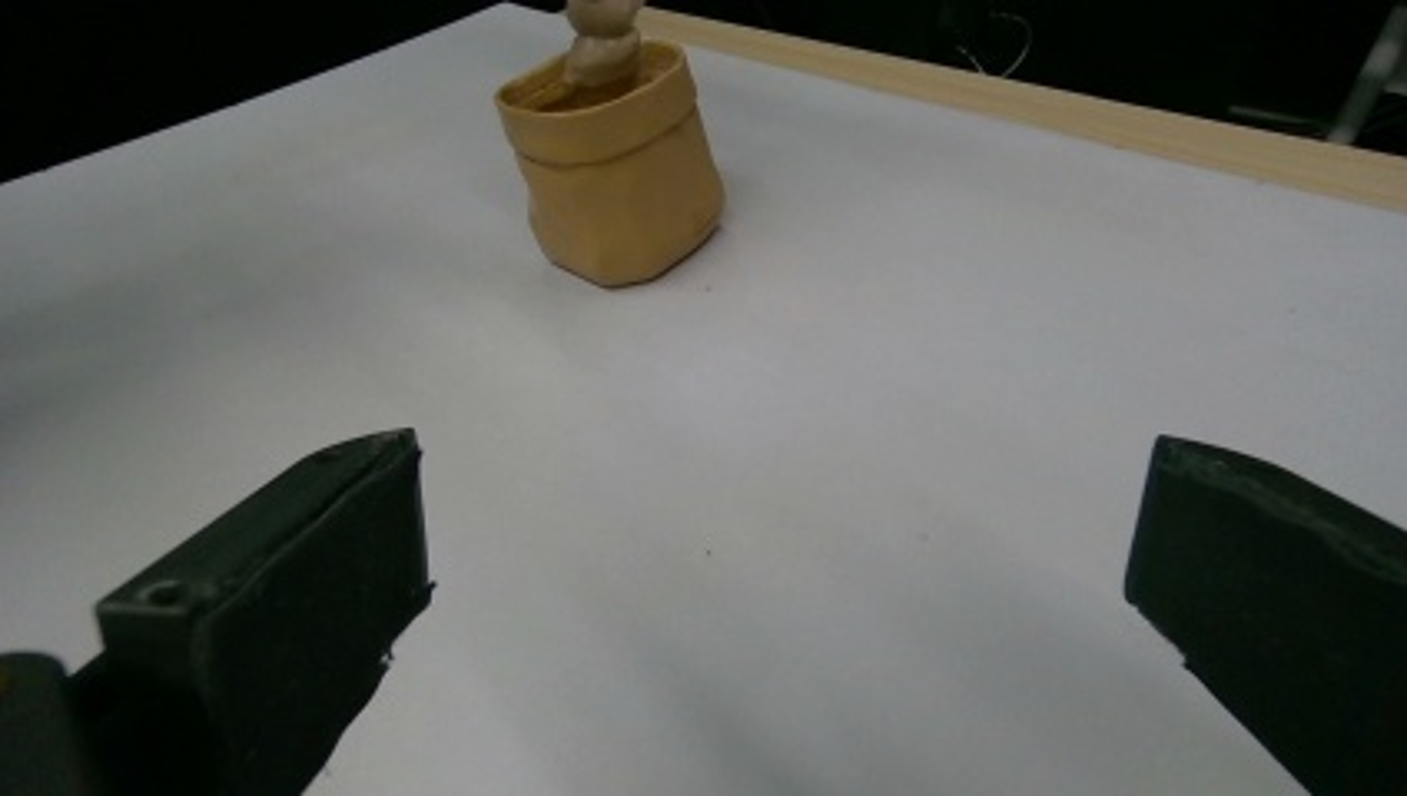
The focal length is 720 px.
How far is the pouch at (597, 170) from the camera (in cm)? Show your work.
Real span ≈ 7.3 cm
Edge pixels: (528, 190), (704, 140)
Apparent span = sqrt((704 - 528)^2 + (190 - 140)^2) = 183 px
Depth = focal length * real span / apparent span = 720 * 7.3 / 183 = 28.7 cm
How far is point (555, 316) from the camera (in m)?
0.30
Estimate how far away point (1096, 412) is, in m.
0.22
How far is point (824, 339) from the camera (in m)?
0.26
